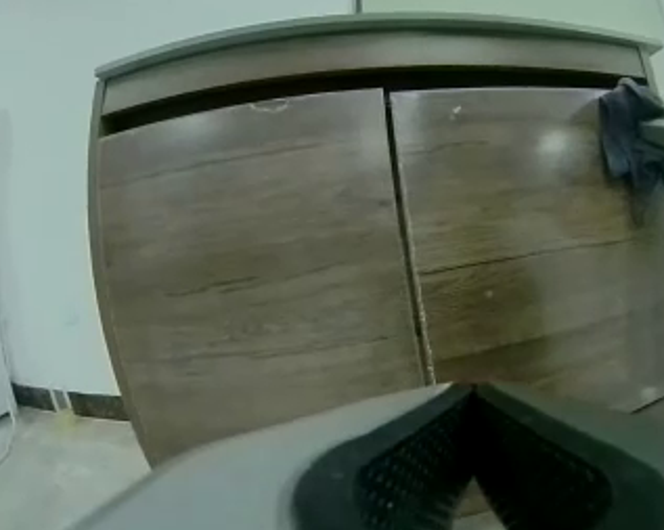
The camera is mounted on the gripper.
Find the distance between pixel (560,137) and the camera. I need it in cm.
Approximately 27.6 centimeters.
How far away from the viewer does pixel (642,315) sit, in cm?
Approximately 26.5 centimeters.
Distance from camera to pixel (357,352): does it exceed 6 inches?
Yep.
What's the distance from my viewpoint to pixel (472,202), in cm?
Approximately 30.4 centimeters.
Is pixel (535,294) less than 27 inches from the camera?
Yep.
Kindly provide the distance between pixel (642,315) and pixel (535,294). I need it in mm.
Approximately 165 millimeters.
